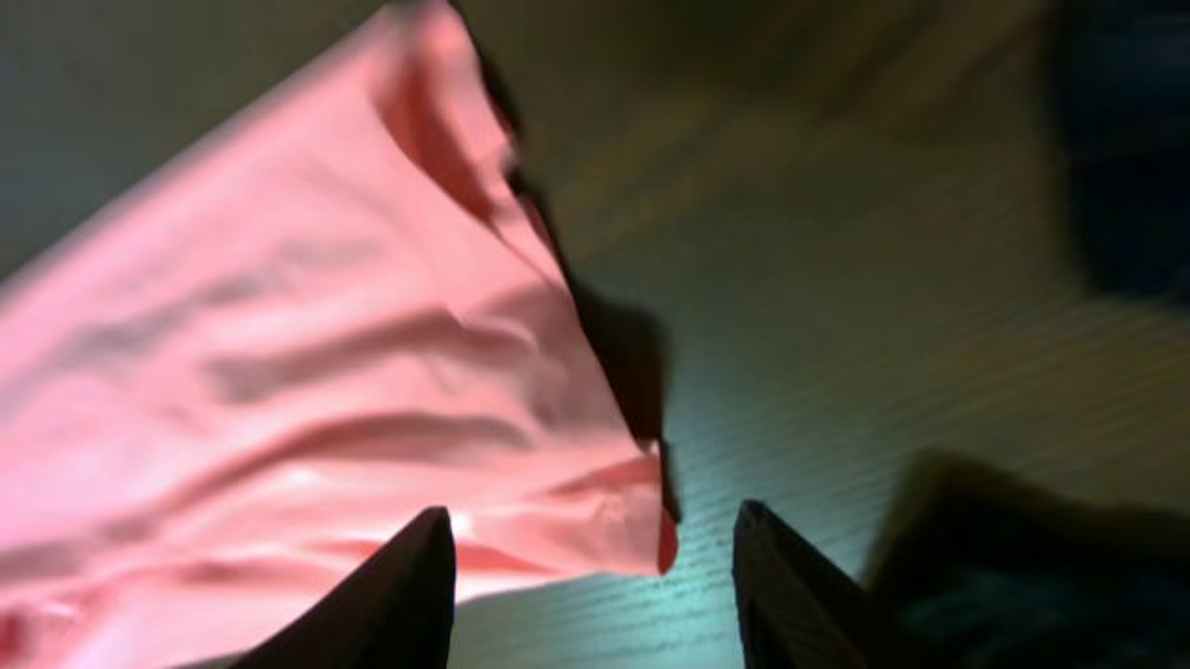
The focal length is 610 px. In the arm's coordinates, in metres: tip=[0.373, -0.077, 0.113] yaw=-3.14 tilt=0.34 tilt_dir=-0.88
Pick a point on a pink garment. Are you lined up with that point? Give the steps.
Pink garment: at (300, 368)
Where the gripper would land: (668, 372)
Gap right in the picture ~ -0.153 m
Gap up in the picture ~ -0.008 m
Picture right, in the arm's axes = (cos(yaw), sin(yaw)) = (cos(-3.14), sin(-3.14)) = (-1.000, -0.002)
Picture up, in the arm's axes = (-sin(yaw), cos(yaw)) = (0.002, -1.000)
Move = gap right * picture right + gap up * picture up = -0.153 * (-1.000, -0.002) + (-0.008) * (0.002, -1.000) = (0.153, 0.008) m
Target = tip + move = (0.373, -0.077) + (0.153, 0.008) = (0.526, -0.069) m
Length of the move = sqrt(0.153**2 + 0.008**2) = 0.153 m
Lined up (within 0.02 m)? 0.153 >= 0.02, so no
